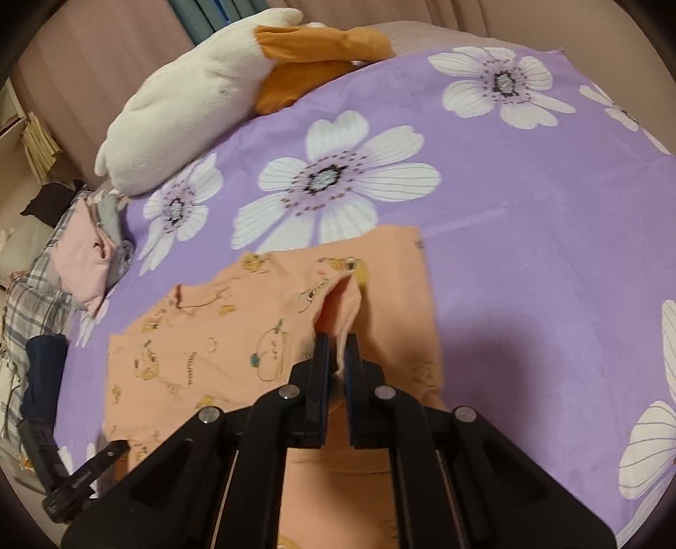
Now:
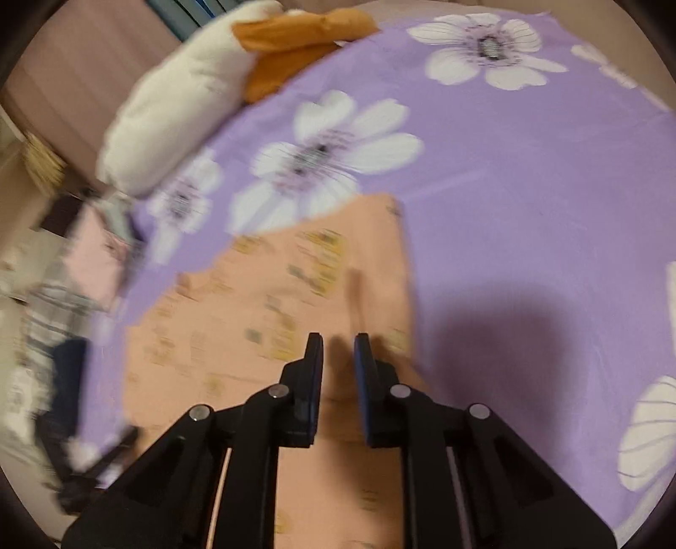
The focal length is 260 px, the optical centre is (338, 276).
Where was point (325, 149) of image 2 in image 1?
[339, 170]
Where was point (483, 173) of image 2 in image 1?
[500, 210]
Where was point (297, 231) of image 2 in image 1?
[312, 253]
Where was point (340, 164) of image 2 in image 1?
[354, 187]
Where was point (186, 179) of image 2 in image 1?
[185, 184]
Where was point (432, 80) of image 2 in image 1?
[449, 111]
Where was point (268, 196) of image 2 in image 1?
[275, 212]
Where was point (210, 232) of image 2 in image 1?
[209, 242]
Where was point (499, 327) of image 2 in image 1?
[517, 362]
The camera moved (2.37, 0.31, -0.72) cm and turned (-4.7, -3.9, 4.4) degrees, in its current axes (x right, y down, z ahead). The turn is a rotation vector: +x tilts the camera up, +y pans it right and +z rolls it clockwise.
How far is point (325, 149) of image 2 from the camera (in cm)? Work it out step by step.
Same point in image 1: (339, 170)
Lens distortion: too large to triangulate
Depth by eye ≈ 27.0 cm
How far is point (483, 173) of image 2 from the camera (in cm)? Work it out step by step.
Same point in image 1: (500, 210)
Lens distortion: too large to triangulate
Depth by eye ≈ 16.0 cm
